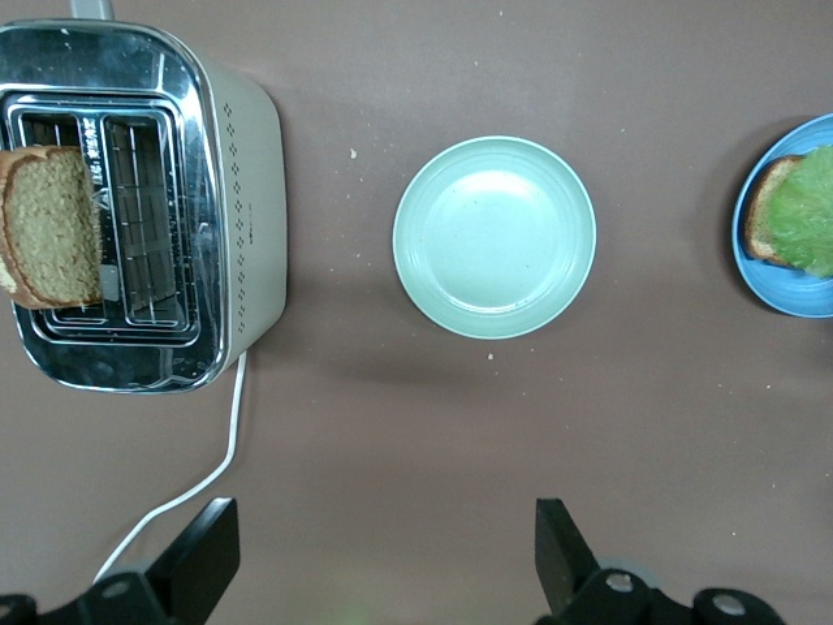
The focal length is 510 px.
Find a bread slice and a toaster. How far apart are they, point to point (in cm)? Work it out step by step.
Bread slice: pixel (50, 241), depth ~ 32.4 cm
Toaster: pixel (177, 137), depth ~ 32.4 cm
Gap in the image plane ~ 10.7 cm
Depth gap = 32.4 - 32.4 = 0.0 cm
Total distance = sqrt(gap in the image plane**2 + depth gap**2) = sqrt(10.7**2 + 0.0**2) = 10.7 cm
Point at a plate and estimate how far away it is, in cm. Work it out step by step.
Pixel: (496, 222)
Edges: (393, 238), (595, 238)
Size in the image = 595 - 393 = 202 px
Real size ~ 19.8 cm
Distance = focal length * real size / size in the image = 510 * 19.8 / 202 = 50.0 cm
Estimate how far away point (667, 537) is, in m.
0.610
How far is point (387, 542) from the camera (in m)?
0.615
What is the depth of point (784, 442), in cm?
57.5
